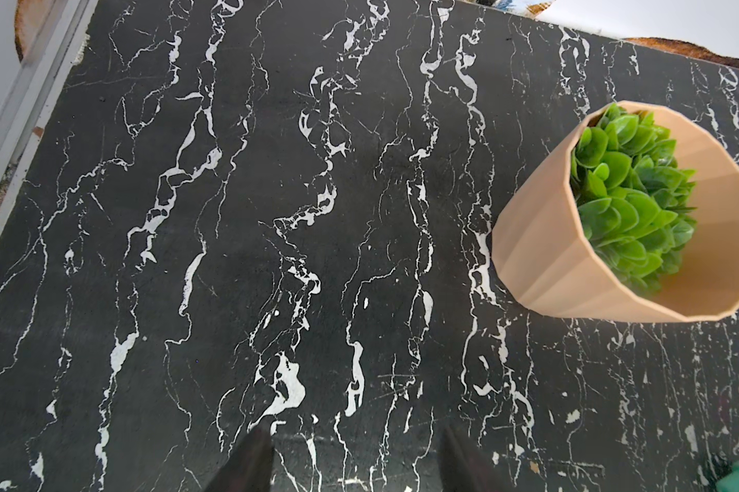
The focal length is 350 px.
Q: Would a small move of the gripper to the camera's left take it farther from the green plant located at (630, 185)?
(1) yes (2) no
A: 1
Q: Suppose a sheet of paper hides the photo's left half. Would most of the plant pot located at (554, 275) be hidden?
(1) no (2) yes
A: 1
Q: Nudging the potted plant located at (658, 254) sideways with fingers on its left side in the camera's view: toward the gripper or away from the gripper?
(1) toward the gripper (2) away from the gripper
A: 2
